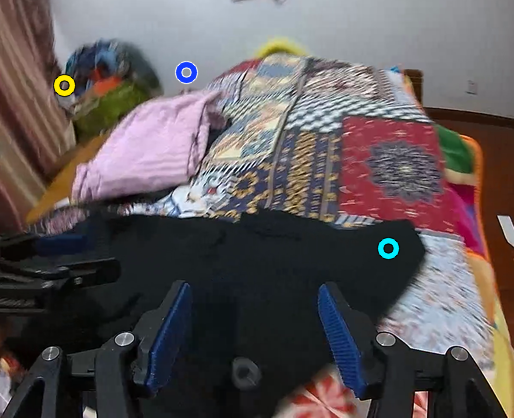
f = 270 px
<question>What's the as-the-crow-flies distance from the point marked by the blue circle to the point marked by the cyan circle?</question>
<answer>~1822 millimeters.</answer>
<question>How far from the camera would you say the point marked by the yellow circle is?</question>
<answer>~1456 millimeters.</answer>
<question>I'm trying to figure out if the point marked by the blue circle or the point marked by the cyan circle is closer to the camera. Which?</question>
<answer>The point marked by the cyan circle.</answer>
